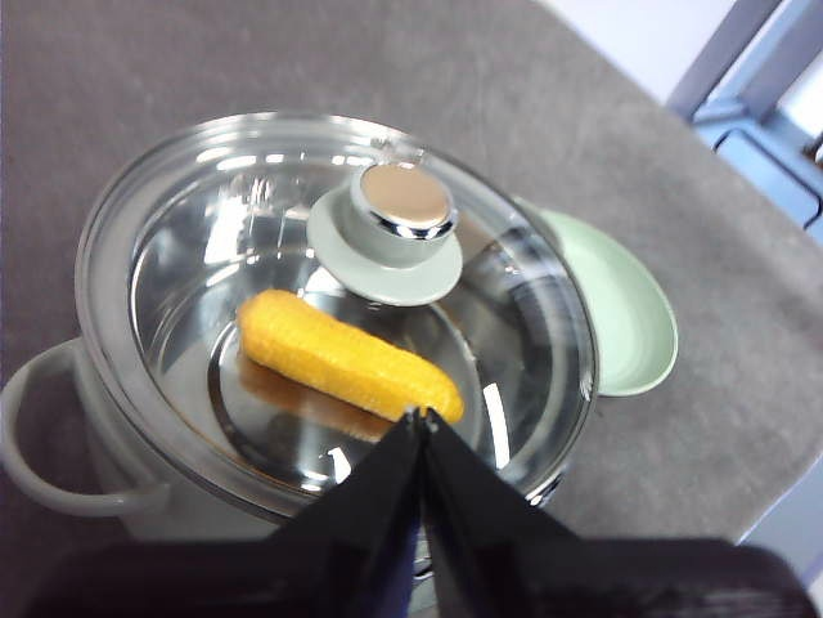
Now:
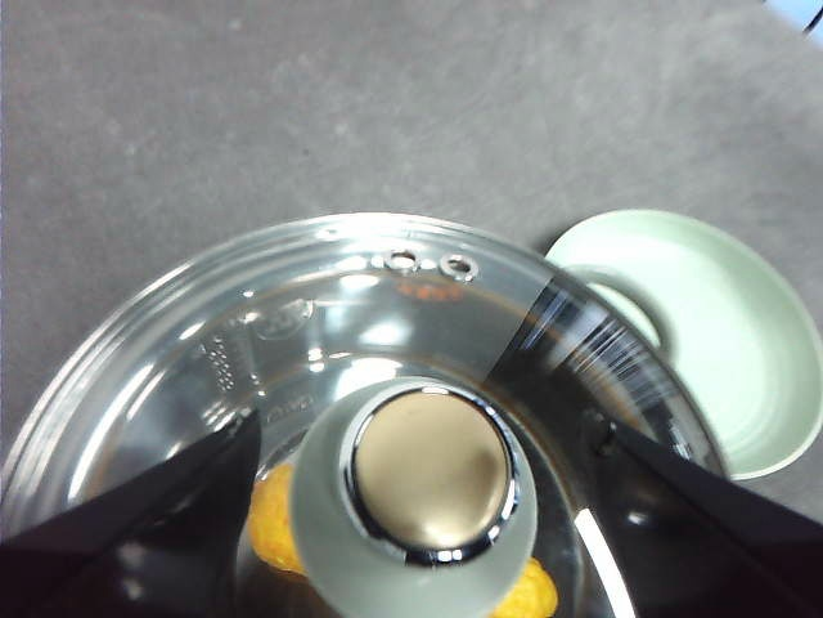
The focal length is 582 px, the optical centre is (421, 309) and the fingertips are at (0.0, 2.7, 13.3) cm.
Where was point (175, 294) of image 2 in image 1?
[224, 137]
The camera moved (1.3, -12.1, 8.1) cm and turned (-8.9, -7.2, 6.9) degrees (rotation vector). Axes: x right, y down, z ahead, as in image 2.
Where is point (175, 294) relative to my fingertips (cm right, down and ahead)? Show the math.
Same point in image 1: (224, 137)
Lens distortion: small
Corrected for the turn = (224, 137) rotated by (8.9, 7.2, -6.9) degrees = (269, 64)
Parallax in y = 64 - 294 = -230 px
Pixels from centre = 64 - 309 = -245 px
Depth = (focal length * move down - pixels from centre * move ahead) / parallax = (582 * (-12.1) - (-245) * 8.1) / (-230) = (-7042.2 - (-1984.5)) / (-230) = -5057.7 / (-230) = 22.0 cm
Right of the camera = (x - centre x) * depth / focal length = (175 - 421) * 22.0 / 582 = -9.3 cm
Down from the camera = (y - centre y) * depth / focal length = (294 - 309) * 22.0 / 582 = -0.6 cm
Offset = (right, down, depth) - fingertips = (-9.3, -0.6, 22.0) - (0.0, 2.7, 13.3) = (-9.3, -3.3, 8.7) cm
Between the fingers? no
